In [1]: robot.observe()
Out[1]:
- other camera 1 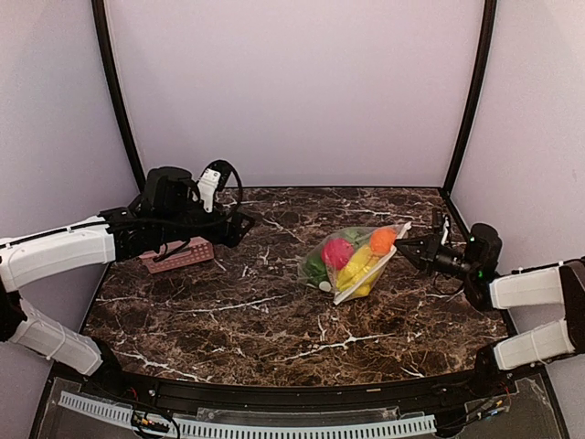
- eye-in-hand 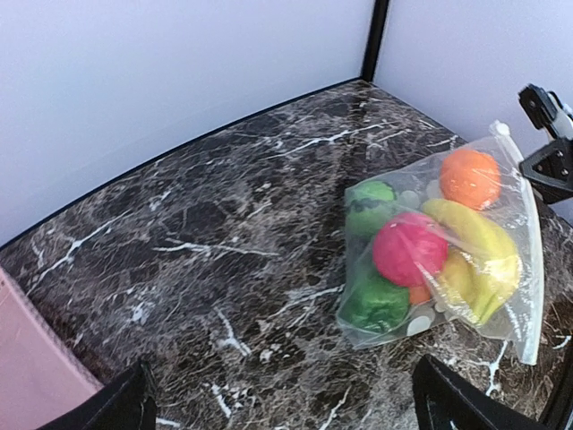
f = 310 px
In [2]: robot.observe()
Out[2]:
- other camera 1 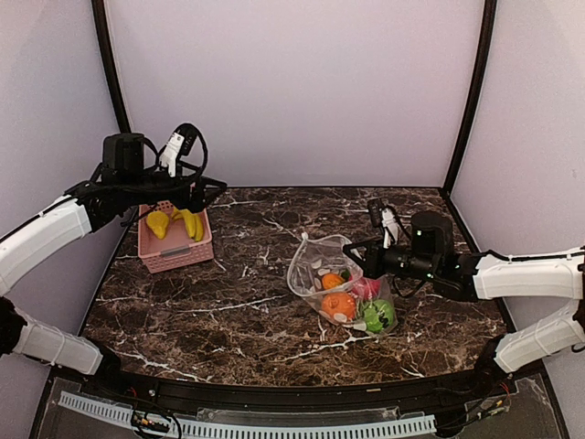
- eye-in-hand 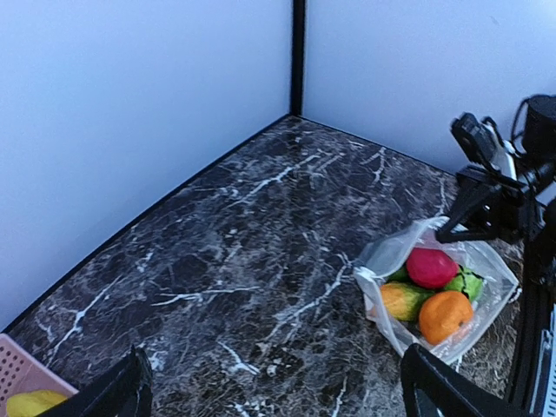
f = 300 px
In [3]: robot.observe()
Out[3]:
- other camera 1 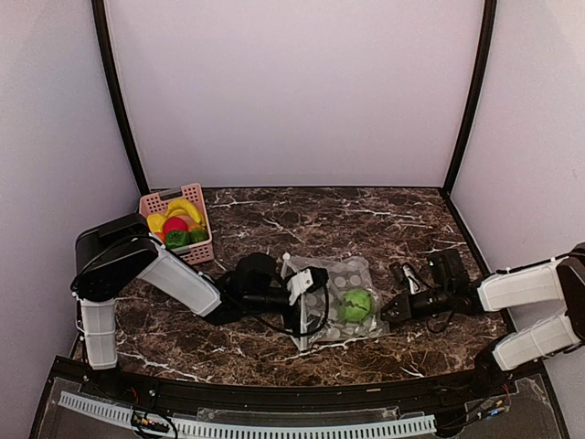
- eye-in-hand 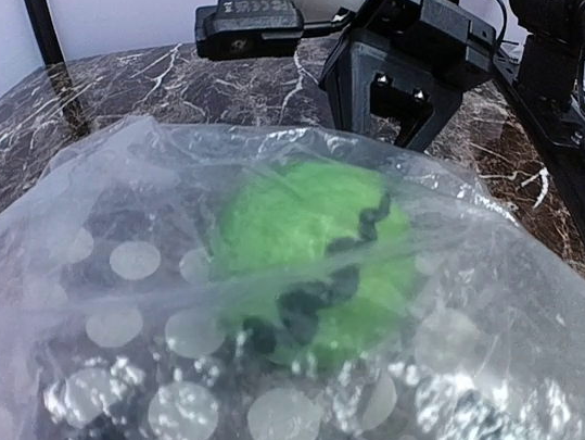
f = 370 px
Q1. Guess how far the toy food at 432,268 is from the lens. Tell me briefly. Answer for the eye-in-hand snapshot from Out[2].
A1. About 34.5 centimeters.

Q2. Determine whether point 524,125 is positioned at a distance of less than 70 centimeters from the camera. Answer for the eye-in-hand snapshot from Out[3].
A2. yes

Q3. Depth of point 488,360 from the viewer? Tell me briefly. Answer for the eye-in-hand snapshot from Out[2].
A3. Point 488,360 sits about 32.5 centimeters away.

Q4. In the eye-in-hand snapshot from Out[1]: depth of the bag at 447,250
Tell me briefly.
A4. Estimated at 25.2 centimeters.

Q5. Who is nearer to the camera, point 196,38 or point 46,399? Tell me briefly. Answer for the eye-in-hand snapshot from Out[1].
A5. Pretty sure it's point 46,399.

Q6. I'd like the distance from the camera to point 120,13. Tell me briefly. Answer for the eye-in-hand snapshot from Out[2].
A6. Maybe 36.6 centimeters.

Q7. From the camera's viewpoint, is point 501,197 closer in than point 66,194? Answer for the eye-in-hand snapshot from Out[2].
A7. yes

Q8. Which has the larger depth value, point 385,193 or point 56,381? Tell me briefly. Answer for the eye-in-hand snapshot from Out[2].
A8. Point 385,193 is the farther one.

